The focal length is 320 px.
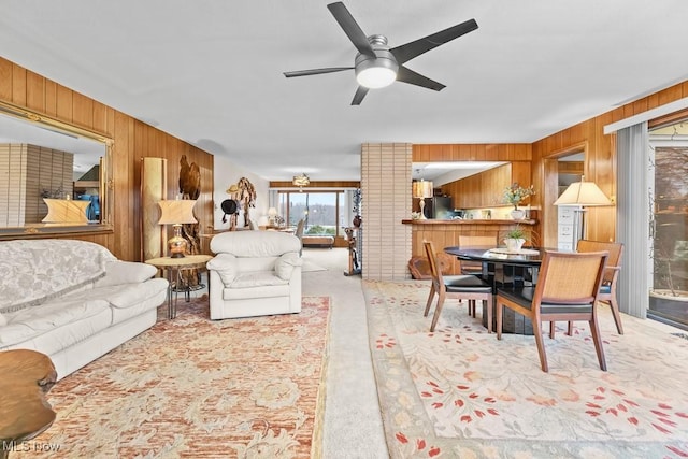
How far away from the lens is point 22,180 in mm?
2717

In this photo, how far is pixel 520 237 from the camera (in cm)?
309

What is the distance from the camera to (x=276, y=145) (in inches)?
224

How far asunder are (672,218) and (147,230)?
6.31m

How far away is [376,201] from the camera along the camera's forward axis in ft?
18.0

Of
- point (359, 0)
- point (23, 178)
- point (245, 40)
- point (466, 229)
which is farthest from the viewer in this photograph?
point (466, 229)

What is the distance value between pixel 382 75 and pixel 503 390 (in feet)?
7.18

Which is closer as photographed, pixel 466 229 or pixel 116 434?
pixel 116 434

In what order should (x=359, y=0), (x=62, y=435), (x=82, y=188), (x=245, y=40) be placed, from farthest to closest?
(x=82, y=188), (x=245, y=40), (x=359, y=0), (x=62, y=435)

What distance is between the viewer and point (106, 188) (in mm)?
3619

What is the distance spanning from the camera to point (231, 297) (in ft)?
10.5

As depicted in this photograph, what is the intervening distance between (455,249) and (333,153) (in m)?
3.78

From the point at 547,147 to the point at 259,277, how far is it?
4.82m

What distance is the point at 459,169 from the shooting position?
7836 mm

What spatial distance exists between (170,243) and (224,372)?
207 cm

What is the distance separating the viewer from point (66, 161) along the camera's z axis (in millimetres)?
3137

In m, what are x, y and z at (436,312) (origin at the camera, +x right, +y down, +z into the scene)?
(0.85, 0.75, 2.87)

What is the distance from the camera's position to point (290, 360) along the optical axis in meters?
2.34

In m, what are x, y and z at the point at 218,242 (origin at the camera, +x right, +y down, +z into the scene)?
(-1.48, 0.15, 3.73)

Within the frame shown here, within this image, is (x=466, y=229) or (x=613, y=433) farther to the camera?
(x=466, y=229)

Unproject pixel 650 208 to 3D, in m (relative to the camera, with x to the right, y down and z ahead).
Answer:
(3.49, -0.24, 3.59)

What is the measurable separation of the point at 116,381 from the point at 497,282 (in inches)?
122

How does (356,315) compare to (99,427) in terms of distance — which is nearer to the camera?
(99,427)
